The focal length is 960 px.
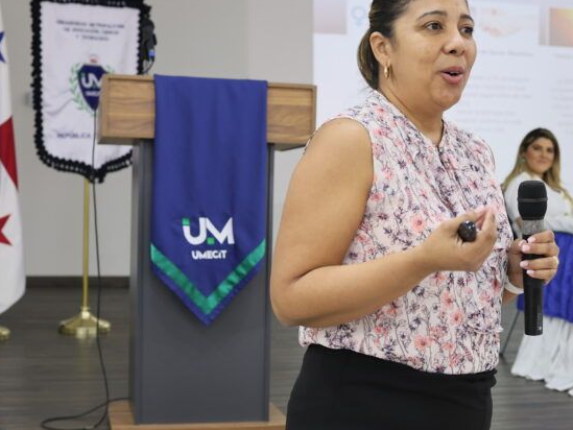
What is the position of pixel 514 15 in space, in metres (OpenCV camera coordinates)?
(1.93, -1.69, 8.04)

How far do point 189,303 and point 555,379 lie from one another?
1988mm

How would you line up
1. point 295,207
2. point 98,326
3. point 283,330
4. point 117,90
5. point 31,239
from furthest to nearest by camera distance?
point 31,239
point 283,330
point 98,326
point 117,90
point 295,207

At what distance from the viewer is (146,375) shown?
282 cm

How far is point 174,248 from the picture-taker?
276 centimetres

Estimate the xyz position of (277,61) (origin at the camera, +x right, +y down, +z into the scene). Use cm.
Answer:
(-7, -122, 765)

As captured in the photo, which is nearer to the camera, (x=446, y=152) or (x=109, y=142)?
(x=446, y=152)

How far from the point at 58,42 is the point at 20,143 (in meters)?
2.06

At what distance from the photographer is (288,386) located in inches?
157

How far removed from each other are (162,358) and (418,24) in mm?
1756

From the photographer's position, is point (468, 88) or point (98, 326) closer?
point (98, 326)

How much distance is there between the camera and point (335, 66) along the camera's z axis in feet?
25.1

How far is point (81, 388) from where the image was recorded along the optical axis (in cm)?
374

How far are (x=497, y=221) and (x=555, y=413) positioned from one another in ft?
8.08

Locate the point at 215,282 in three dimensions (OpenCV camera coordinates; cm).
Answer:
(-20, 19, 279)

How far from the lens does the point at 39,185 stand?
7442 mm

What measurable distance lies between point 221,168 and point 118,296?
14.8 ft

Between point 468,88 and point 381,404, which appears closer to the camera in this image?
point 381,404

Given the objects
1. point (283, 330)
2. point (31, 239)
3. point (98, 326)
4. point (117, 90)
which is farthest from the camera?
point (31, 239)

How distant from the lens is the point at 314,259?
122 centimetres

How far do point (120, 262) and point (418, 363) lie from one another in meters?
6.54

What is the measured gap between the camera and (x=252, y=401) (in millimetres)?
2907

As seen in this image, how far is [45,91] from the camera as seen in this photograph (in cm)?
548
